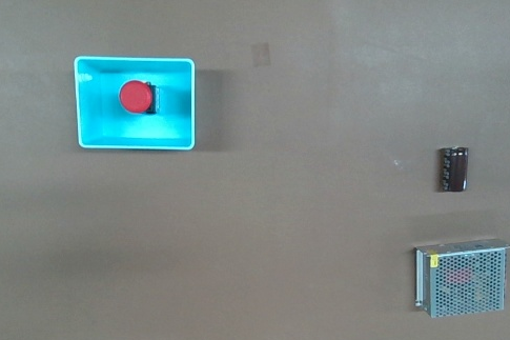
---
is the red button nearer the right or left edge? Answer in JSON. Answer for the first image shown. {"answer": "left"}
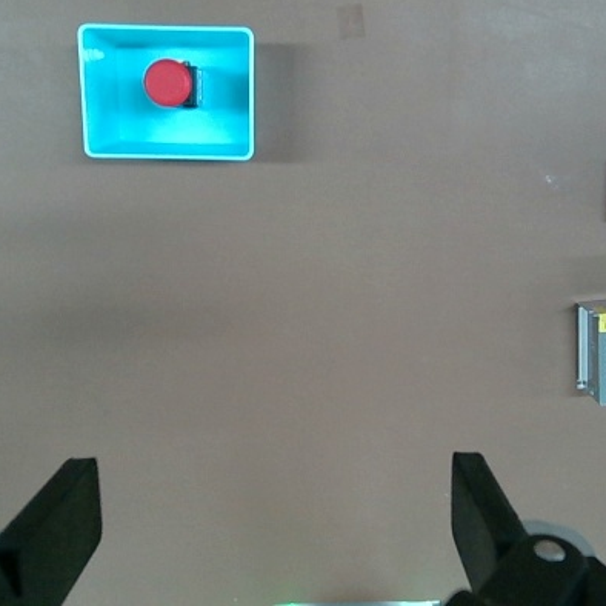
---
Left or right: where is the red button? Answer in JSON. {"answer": "left"}
